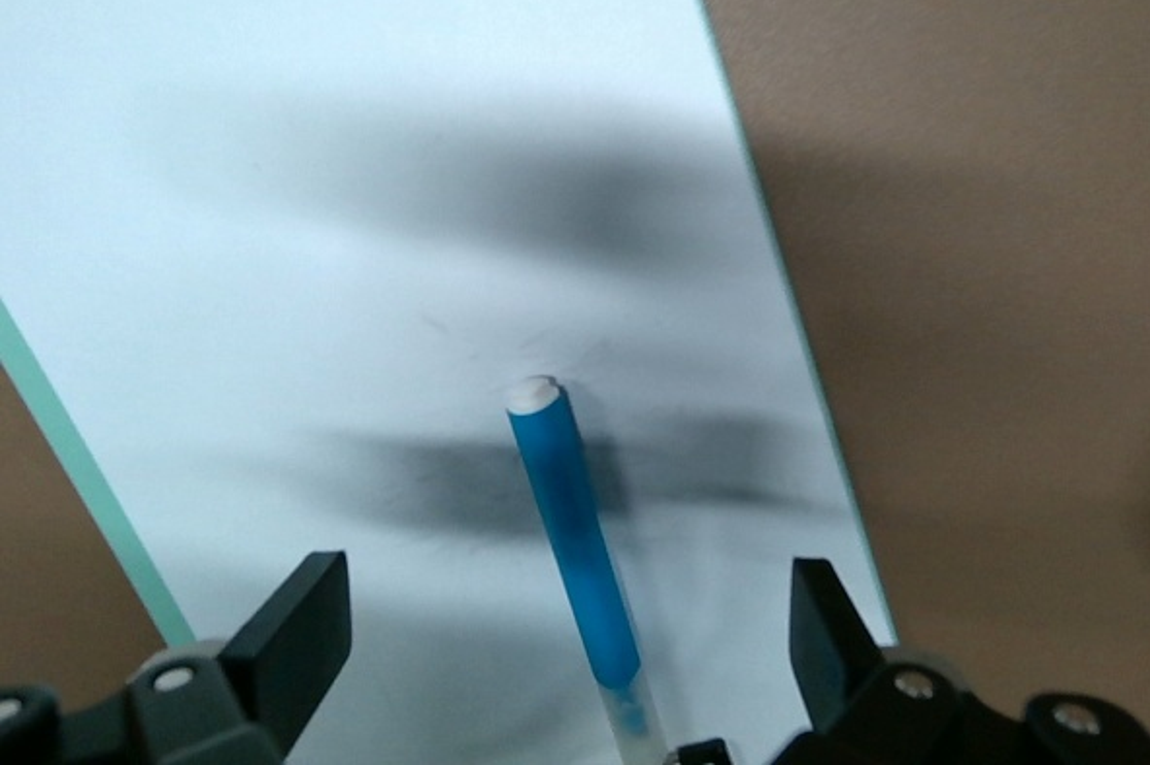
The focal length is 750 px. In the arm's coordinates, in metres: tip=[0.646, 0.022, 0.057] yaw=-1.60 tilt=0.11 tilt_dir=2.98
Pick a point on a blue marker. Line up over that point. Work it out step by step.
Blue marker: at (541, 420)
Going straight down, the gripper lands at: (589, 470)
Error right in the image ≈ -0.012 m
Error up in the image ≈ 0.017 m
Image right, in the arm's axes = (cos(yaw), sin(yaw)) = (cos(-1.60), sin(-1.60)) = (-0.029, -1.000)
Image up, in the arm's axes = (-sin(yaw), cos(yaw)) = (1.000, -0.029)
Move = error right × image right + error up × image up = -0.012 × (-0.029, -1.000) + 0.017 × (1.000, -0.029) = (0.017, 0.012) m
Target = tip + move = (0.646, 0.022) + (0.017, 0.012) = (0.663, 0.034) m
Distance to move = √(0.017² + 0.012²) = 0.021 m
Lined up before the move (within 0.02 m)? 0.021 ≥ 0.02, so no
